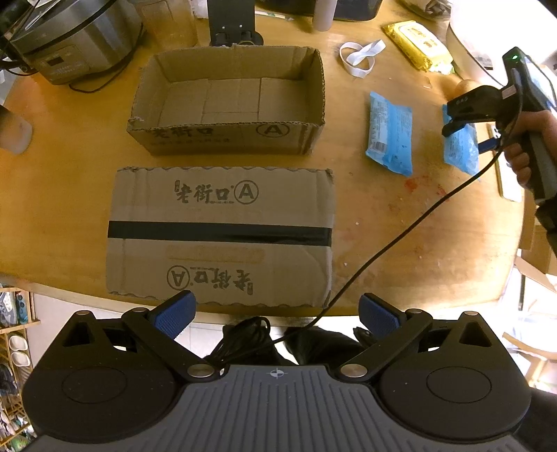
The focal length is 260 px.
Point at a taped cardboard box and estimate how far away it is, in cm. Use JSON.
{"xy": [244, 236], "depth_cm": 22.9}
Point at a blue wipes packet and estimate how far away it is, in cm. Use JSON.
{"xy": [389, 143], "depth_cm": 31.1}
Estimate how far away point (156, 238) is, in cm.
22.3
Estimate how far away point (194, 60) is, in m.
0.282
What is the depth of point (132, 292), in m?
0.216
